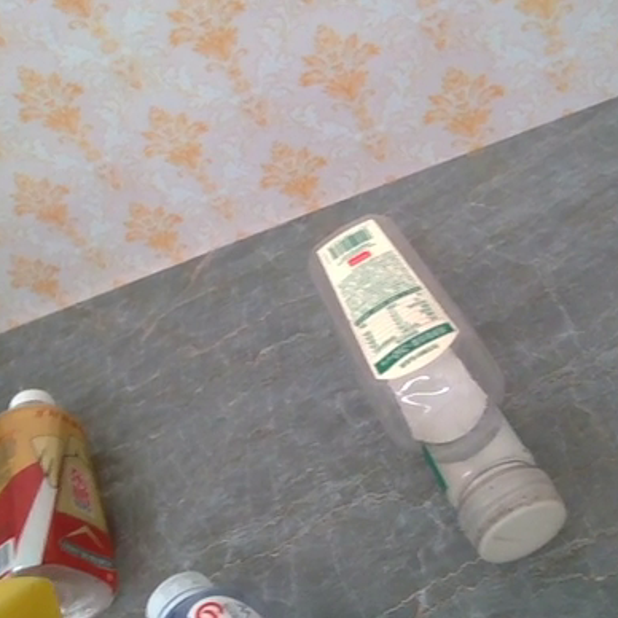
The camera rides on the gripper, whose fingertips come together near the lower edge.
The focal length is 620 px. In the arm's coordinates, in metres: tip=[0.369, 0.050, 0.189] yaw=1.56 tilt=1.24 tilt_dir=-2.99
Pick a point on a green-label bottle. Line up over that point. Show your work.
Green-label bottle: at (410, 340)
Going straight down, the gripper lands: below the picture
Offset right in the picture ~ -0.029 m
Offset up in the picture ~ 0.169 m
Picture right, in the arm's axes = (cos(yaw), sin(yaw)) = (cos(1.56), sin(1.56)) = (0.011, 1.000)
Picture up, in the arm's axes = (-sin(yaw), cos(yaw)) = (-1.000, 0.011)
Move = offset right * picture right + offset up * picture up = -0.029 * (0.011, 1.000) + 0.169 * (-1.000, 0.011) = (-0.169, -0.027) m
Goal = tip + move = (0.369, 0.050) + (-0.169, -0.027) = (0.200, 0.023) m
Distance to move = sqrt((-0.169)**2 + (-0.027)**2) = 0.171 m
Lined up before the move (within 0.02 m)? 0.171 >= 0.02, so no
